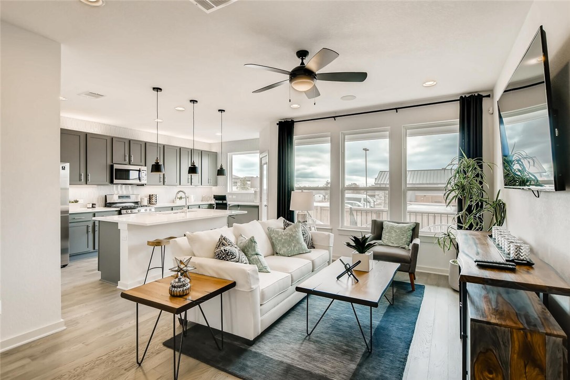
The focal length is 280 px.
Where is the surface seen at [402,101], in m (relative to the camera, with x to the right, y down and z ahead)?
(1.91, -1.45, 4.62)

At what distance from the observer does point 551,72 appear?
181 centimetres

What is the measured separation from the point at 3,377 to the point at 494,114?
19.0ft

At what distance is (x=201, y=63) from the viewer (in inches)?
124

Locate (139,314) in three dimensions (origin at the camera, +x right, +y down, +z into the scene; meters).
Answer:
(-1.55, 1.33, 3.03)

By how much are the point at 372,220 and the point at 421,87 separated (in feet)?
6.84

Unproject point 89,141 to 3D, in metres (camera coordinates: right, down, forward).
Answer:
(-3.99, -0.98, 5.78)

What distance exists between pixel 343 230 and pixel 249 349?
327cm

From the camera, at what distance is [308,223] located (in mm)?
5223

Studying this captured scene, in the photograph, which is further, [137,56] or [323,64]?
[137,56]

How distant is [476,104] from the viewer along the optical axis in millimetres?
4055

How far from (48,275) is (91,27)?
229cm

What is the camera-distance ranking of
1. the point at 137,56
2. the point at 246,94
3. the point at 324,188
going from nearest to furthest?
the point at 137,56 < the point at 246,94 < the point at 324,188

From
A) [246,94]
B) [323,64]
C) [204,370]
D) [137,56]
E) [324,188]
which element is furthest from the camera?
[324,188]

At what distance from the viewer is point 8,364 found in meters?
2.16

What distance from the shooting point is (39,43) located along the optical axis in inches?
102

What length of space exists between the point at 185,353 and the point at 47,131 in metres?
2.37

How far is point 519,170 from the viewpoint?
7.06ft

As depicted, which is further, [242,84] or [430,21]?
[242,84]

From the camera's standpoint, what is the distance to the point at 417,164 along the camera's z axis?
15.4 feet

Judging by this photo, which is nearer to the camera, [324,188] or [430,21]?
[430,21]

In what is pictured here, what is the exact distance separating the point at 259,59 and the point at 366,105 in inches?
96.7

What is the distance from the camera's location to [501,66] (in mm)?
3264
